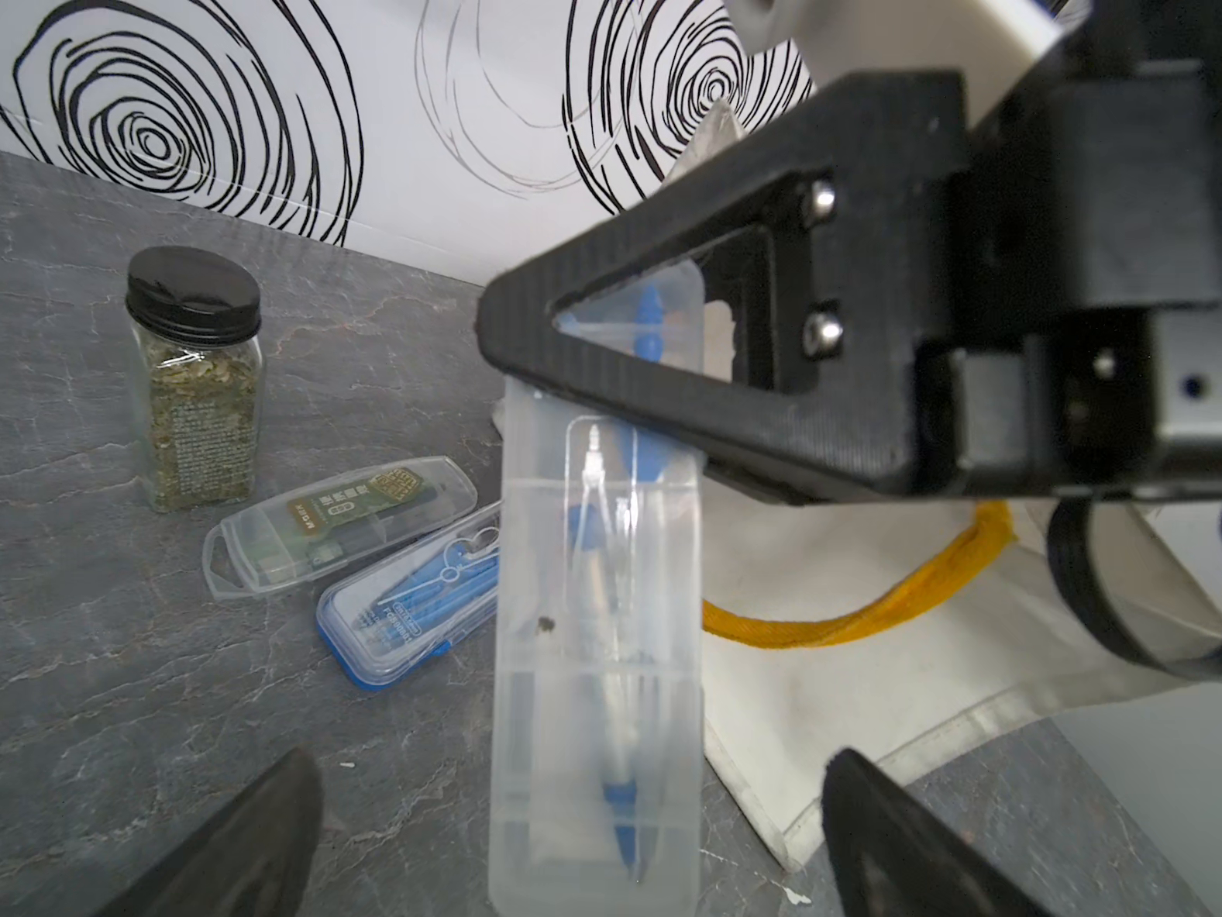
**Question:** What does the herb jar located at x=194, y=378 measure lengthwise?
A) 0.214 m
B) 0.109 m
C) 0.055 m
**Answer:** B

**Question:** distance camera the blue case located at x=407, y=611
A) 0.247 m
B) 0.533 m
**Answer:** A

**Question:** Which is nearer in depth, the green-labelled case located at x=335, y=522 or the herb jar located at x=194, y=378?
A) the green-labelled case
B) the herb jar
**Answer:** B

